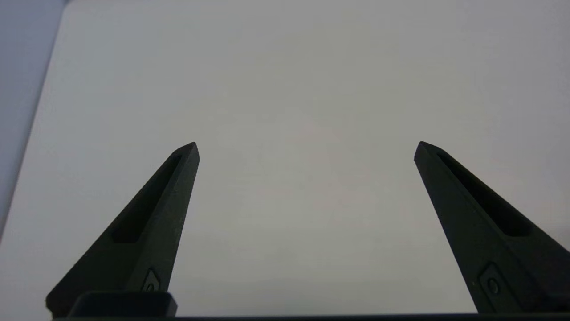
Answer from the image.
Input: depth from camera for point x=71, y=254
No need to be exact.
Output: 0.28 m
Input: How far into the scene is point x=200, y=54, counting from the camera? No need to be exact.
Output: 0.36 m
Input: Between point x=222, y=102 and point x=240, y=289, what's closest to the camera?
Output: Point x=240, y=289
